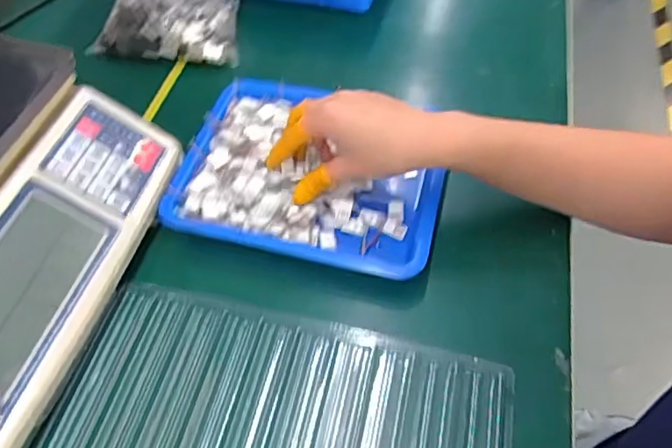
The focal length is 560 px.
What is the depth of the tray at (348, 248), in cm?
48.1
